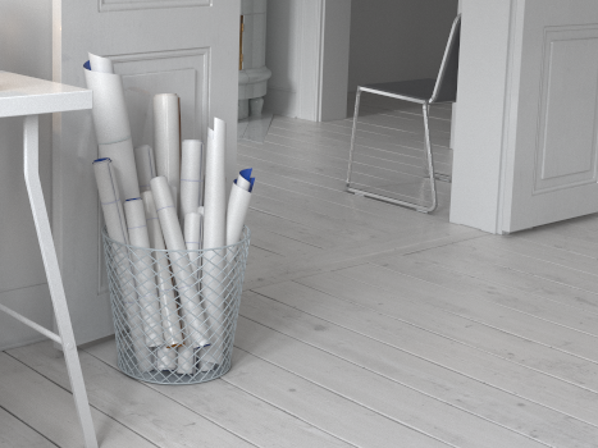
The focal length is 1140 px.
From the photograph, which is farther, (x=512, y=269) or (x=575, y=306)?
(x=512, y=269)

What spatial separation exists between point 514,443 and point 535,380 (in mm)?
392

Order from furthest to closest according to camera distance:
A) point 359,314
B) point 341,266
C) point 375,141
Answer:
point 375,141, point 341,266, point 359,314

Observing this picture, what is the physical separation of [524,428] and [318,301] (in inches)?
37.2

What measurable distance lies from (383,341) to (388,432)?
0.58 metres

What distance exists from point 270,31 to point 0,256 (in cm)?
423

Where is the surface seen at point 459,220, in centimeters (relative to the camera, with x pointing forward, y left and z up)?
(445, -61, 2)

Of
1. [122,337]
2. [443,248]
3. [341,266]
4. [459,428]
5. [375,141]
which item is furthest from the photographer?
[375,141]

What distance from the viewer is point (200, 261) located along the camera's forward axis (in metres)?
2.84

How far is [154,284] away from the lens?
2693 millimetres

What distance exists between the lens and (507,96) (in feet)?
13.8

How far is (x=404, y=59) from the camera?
8324 millimetres

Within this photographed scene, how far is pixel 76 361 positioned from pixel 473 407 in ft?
3.18

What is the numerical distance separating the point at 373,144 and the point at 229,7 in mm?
2977

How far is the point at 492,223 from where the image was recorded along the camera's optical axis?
433cm

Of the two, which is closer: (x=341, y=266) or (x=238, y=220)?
(x=238, y=220)

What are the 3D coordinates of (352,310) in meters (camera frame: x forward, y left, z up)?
(3.40, -0.15, -0.25)

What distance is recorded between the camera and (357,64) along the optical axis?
315 inches

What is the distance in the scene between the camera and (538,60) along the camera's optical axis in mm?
4180

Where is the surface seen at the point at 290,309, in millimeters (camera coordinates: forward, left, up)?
(3384, 29, -248)

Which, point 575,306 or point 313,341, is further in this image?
point 575,306

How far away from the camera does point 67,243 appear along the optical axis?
112 inches

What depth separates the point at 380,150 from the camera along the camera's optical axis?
5907 mm
